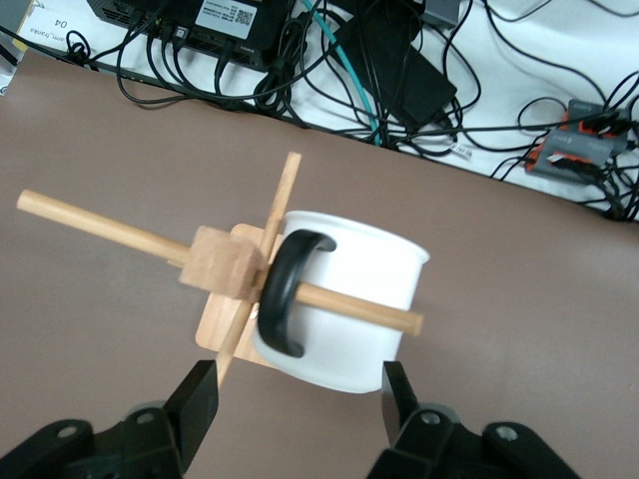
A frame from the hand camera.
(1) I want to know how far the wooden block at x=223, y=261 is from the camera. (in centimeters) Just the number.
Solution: 16.3
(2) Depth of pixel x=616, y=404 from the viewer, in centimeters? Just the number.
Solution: 51.0
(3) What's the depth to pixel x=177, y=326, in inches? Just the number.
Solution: 18.8
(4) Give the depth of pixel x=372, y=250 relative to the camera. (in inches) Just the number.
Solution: 8.1
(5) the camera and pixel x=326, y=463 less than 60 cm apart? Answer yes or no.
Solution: Yes.
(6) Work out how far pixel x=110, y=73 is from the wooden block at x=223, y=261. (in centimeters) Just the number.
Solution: 51.7
